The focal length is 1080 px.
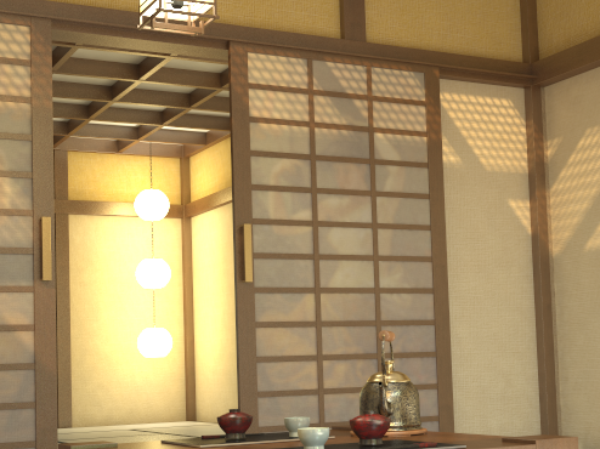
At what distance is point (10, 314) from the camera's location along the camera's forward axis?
5.01m

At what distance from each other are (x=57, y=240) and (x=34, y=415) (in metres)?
6.39

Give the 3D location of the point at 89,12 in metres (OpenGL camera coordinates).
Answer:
(-1.04, 1.05, -5.42)

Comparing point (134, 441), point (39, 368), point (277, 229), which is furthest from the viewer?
point (134, 441)

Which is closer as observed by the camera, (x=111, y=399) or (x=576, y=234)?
(x=576, y=234)

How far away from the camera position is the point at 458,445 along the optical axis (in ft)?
8.06

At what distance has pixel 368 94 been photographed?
607cm

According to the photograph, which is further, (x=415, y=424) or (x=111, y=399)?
(x=111, y=399)

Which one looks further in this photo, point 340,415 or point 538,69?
point 538,69

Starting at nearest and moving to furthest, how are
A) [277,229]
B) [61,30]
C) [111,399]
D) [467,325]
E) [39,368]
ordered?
[39,368] → [61,30] → [277,229] → [467,325] → [111,399]

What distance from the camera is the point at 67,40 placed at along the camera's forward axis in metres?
5.51

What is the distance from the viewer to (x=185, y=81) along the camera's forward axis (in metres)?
9.00

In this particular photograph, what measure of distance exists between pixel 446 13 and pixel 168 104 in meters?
3.77

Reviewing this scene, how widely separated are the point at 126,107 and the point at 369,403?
25.1 feet

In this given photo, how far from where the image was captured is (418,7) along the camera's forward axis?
6435 mm

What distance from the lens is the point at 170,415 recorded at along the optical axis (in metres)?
11.6

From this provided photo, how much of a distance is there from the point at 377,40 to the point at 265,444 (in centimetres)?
387

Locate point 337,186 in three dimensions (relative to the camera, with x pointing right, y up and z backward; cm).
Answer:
(20, 21, -590)

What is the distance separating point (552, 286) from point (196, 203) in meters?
5.73

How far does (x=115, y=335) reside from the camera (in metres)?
11.4

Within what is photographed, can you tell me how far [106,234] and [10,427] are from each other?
667cm

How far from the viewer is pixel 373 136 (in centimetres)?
604

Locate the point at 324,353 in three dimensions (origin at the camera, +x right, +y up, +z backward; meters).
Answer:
(0.13, -0.69, -5.73)
